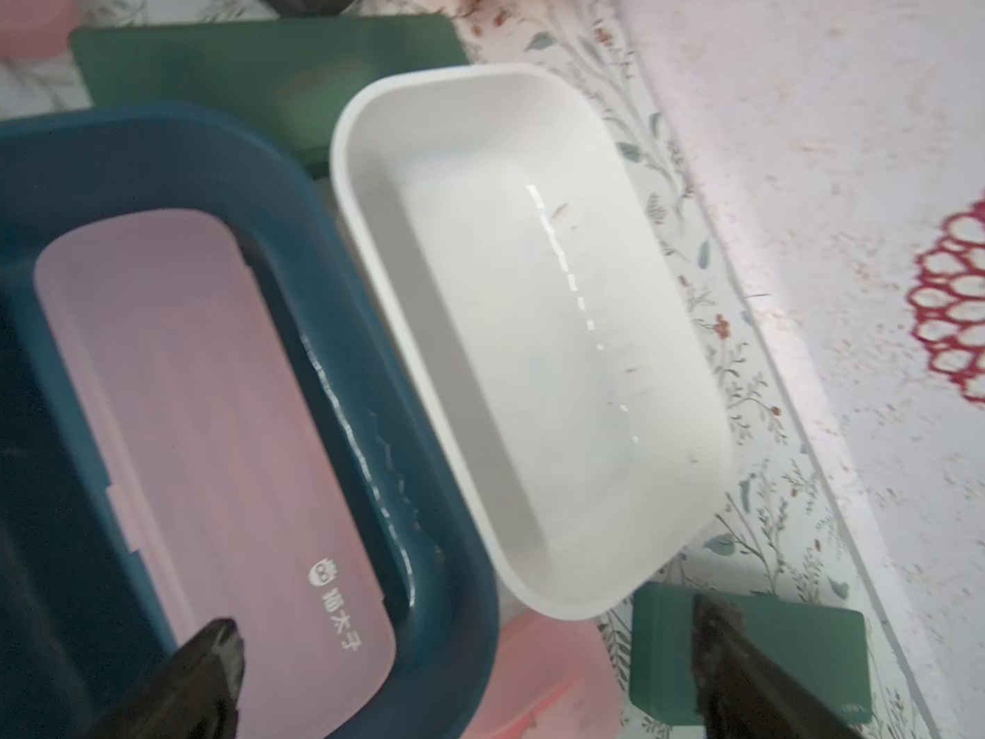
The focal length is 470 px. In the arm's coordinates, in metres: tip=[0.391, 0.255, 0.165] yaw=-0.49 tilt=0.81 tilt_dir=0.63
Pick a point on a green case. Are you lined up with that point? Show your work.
Green case: pixel (818, 647)
Spot straight below the gripper: (351, 573)
Gap right in the image ≈ 0.320 m
Gap up in the image ≈ -0.057 m
Image right, in the arm's axes = (cos(yaw), sin(yaw)) = (cos(-0.49), sin(-0.49)) = (0.882, -0.471)
Image up, in the arm's axes = (-sin(yaw), cos(yaw)) = (0.471, 0.882)
Move = gap right · image right + gap up · image up = 0.320 · (0.882, -0.471) + (-0.057) · (0.471, 0.882) = (0.255, -0.201) m
Goal = tip + move = (0.391, 0.255) + (0.255, -0.201) = (0.646, 0.054) m
Distance to move = √(0.255² + (-0.201)²) = 0.325 m
Lined up (within 0.02 m)? 0.325 ≥ 0.02, so no
